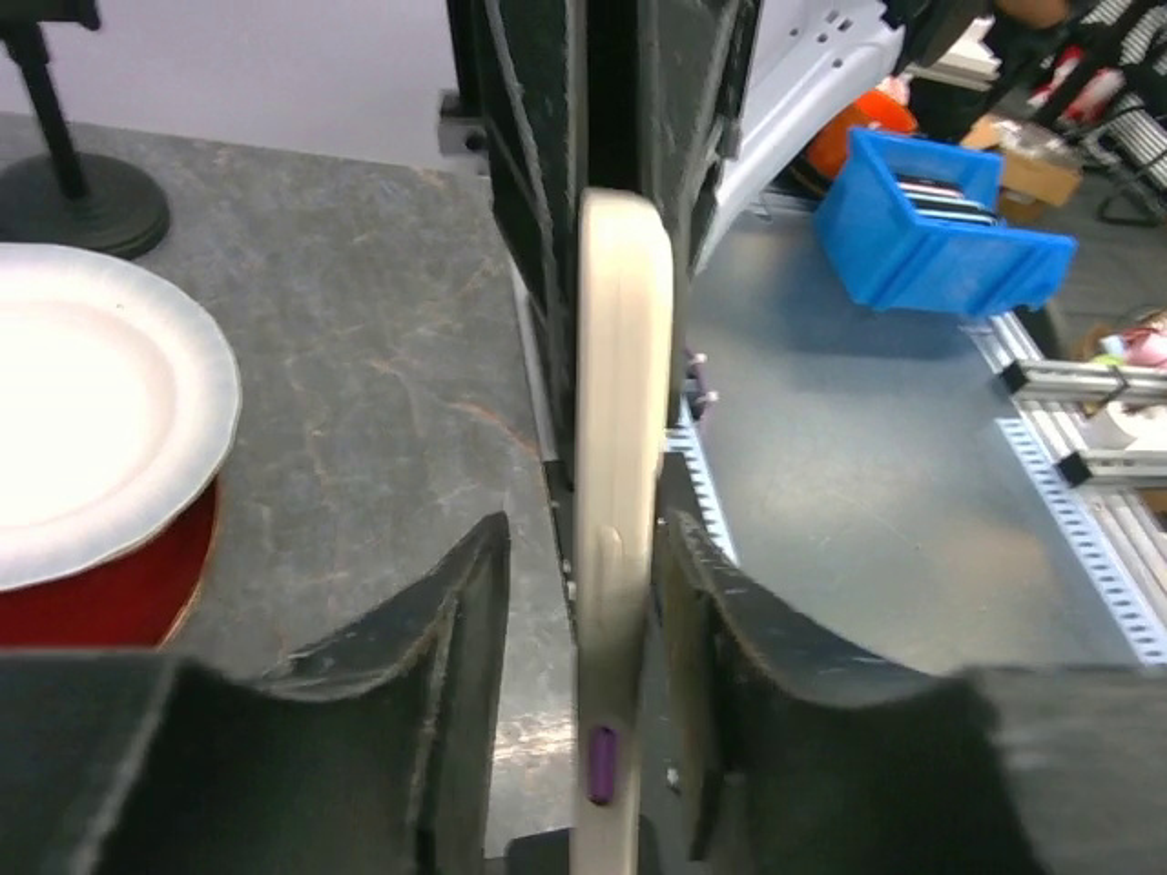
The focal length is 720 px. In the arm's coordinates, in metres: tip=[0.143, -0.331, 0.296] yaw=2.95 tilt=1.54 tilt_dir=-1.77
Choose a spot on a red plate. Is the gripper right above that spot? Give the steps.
Red plate: pixel (128, 602)
Going straight down, the gripper lands at: (586, 528)
Gap right in the picture: about -0.186 m
Gap up in the picture: about 0.084 m (as if seen from straight overhead; perspective puts the point's pixel below the landing spot)
Picture right, in the arm's axes = (cos(yaw), sin(yaw)) = (cos(2.95), sin(2.95)) = (-0.982, 0.190)
Picture up, in the arm's axes = (-sin(yaw), cos(yaw)) = (-0.190, -0.982)
Move = gap right * picture right + gap up * picture up = -0.186 * (-0.982, 0.190) + 0.084 * (-0.190, -0.982) = (0.167, -0.118) m
Target = tip + move = (0.143, -0.331) + (0.167, -0.118) = (0.310, -0.449) m
Distance to move = sqrt(0.167^2 + (-0.118)^2) = 0.204 m
Lined up (within 0.02 m)? 0.204 >= 0.02, so no
